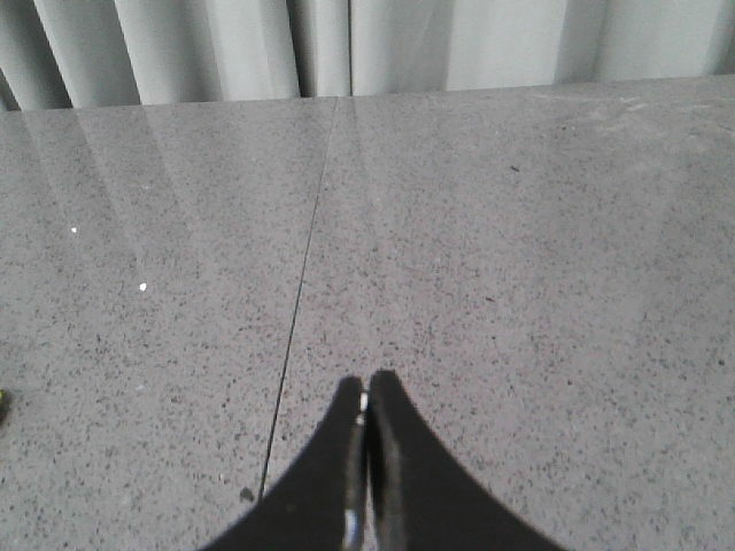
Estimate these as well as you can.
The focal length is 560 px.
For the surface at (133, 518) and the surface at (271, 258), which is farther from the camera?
the surface at (271, 258)
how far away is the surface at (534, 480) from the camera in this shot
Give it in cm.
approximately 25.7 cm
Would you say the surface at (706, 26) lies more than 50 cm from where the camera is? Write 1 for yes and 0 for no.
1
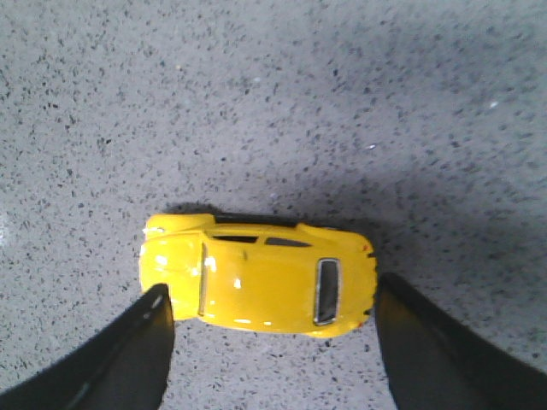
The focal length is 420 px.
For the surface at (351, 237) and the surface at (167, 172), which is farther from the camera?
the surface at (167, 172)
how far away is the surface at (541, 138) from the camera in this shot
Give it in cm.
approximately 18.0 cm
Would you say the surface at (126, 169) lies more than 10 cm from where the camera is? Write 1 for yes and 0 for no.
1
